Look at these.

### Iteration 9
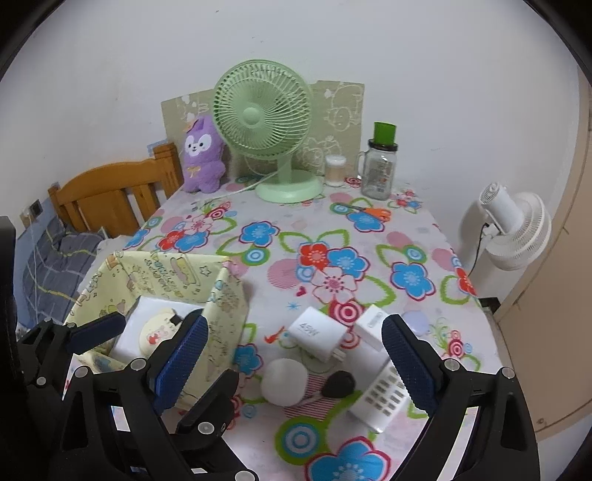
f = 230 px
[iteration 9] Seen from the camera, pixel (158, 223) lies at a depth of 48.3 cm.
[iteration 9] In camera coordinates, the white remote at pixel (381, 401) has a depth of 18.2 cm.

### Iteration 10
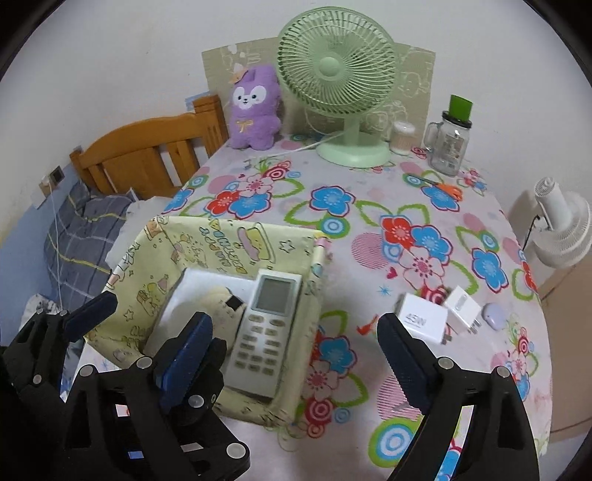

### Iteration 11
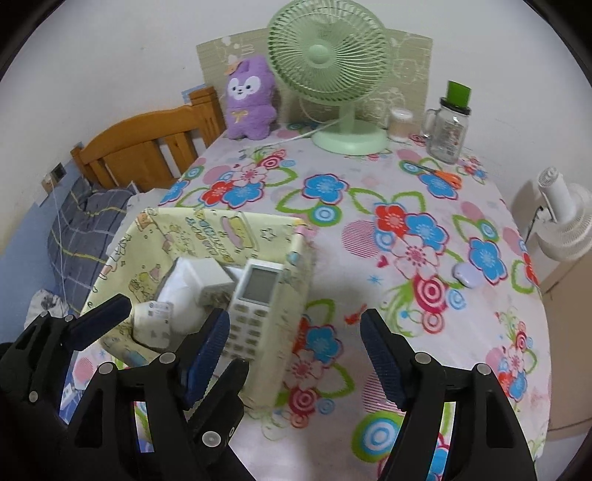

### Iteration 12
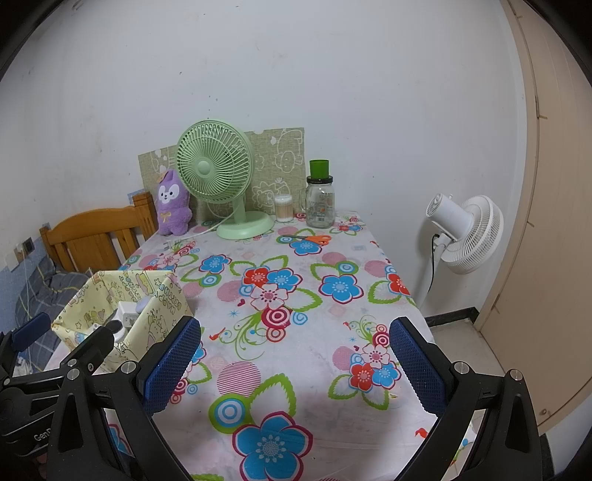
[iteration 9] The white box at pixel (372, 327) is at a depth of 24.6 cm.
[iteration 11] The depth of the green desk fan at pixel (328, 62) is 25.2 cm.
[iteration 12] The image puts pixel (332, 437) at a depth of 18.4 cm.
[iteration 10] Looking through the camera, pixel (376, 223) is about 32.9 cm away.
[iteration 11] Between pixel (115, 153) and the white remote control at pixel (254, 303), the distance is 98.8 cm.
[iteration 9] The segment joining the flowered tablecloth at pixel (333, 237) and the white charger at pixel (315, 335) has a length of 21.8 cm.
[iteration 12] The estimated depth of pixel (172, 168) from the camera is 66.6 cm.
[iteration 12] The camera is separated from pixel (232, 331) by 32.9 cm.
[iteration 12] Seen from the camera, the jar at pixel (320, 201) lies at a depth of 60.0 cm.
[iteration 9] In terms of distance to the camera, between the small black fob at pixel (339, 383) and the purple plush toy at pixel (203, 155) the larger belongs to the purple plush toy.
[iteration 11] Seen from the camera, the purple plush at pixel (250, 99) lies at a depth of 42.9 cm.
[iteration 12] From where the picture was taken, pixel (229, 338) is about 31.7 cm away.
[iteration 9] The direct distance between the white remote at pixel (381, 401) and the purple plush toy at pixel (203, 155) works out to 62.6 cm.
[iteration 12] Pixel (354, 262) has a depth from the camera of 47.4 cm.
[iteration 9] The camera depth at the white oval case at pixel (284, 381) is 20.9 cm.
